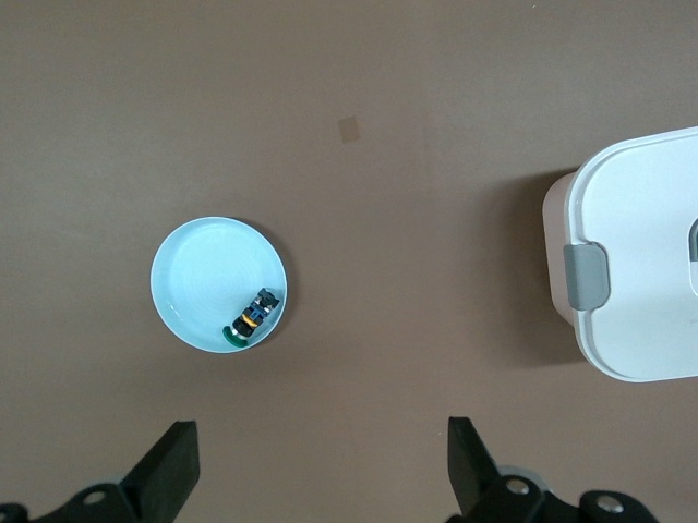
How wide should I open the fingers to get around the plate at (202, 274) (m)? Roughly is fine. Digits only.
0.19

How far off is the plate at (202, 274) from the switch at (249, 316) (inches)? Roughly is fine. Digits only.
4

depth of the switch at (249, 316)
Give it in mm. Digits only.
544

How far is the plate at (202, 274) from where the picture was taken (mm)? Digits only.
577

